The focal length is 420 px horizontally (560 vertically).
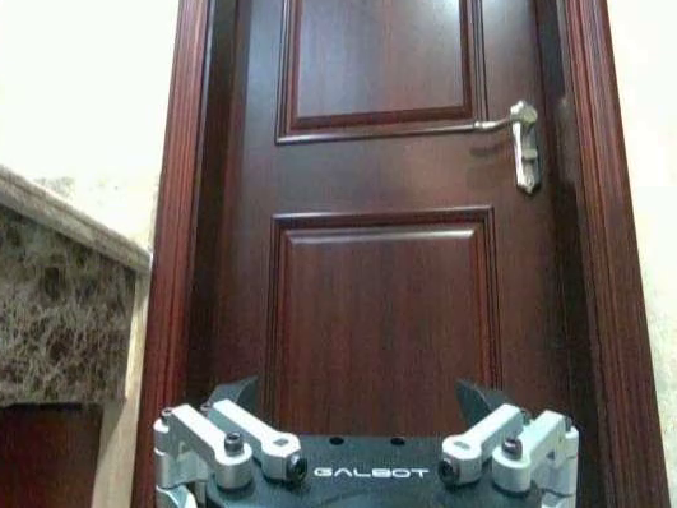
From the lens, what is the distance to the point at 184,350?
2.540 feet

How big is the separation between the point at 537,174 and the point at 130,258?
78.6 cm

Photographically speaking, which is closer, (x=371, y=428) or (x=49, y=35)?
(x=371, y=428)

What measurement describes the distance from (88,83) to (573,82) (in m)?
1.015

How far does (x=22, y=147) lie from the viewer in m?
0.912

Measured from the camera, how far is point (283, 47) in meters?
0.990

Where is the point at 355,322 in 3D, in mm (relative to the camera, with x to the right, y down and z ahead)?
(34, 103, 838)

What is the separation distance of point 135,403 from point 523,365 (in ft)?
2.368

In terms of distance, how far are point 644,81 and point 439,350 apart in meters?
0.517

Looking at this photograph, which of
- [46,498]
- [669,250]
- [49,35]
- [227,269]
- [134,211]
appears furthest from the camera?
[49,35]

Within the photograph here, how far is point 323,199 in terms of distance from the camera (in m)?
0.897

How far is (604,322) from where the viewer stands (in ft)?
2.163

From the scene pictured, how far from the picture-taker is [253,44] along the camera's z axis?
1007 mm

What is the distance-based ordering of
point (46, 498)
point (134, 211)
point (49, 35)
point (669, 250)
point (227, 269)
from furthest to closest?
1. point (49, 35)
2. point (227, 269)
3. point (134, 211)
4. point (669, 250)
5. point (46, 498)

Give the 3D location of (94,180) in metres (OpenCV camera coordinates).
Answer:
(-0.509, -0.115, 0.863)

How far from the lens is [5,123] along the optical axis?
3.008ft

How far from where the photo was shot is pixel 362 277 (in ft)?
2.797

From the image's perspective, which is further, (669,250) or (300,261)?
(300,261)

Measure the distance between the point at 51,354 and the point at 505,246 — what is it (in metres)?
0.785

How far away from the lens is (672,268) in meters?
0.673

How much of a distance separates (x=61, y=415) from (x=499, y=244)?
79.9 centimetres

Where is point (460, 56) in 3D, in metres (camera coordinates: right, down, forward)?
(0.271, -0.326, 0.914)

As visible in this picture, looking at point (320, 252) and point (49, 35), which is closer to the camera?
point (320, 252)
